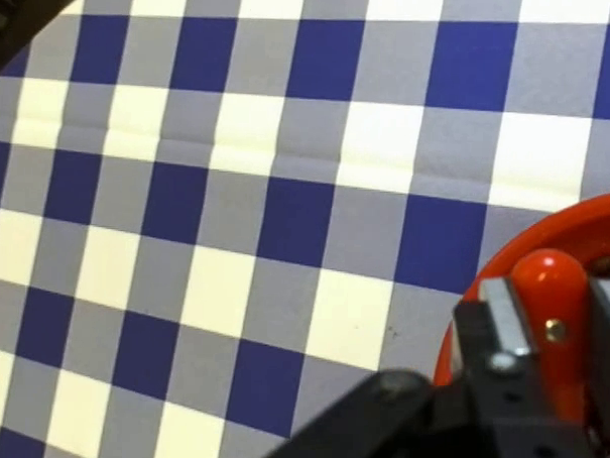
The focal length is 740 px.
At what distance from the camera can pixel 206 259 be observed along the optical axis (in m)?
0.410

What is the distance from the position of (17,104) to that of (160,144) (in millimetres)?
127

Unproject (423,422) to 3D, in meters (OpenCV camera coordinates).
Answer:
(0.019, 0.030, 0.114)

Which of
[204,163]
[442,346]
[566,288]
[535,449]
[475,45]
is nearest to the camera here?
[535,449]

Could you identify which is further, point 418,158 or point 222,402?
point 222,402

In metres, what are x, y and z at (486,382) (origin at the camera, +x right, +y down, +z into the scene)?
(0.030, 0.026, 0.121)

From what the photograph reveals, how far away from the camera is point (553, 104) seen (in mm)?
319

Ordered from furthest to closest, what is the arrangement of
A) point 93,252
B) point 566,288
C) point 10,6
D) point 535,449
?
point 10,6
point 93,252
point 566,288
point 535,449

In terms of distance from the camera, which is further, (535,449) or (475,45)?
(475,45)

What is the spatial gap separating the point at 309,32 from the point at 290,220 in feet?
0.327

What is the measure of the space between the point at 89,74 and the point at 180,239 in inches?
5.17

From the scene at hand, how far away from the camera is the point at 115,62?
467mm

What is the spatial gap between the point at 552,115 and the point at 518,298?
0.184 m

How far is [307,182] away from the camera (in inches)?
15.08

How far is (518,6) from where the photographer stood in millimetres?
334

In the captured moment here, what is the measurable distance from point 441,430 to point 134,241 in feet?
1.130

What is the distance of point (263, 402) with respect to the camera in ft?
1.240

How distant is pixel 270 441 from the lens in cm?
37.3

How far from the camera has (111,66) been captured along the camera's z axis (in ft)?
1.538

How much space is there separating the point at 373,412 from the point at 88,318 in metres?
0.365

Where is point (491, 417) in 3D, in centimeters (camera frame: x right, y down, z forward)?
(2.8, 2.8, 10.7)

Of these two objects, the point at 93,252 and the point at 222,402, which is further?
the point at 93,252

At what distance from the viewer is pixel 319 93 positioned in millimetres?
386
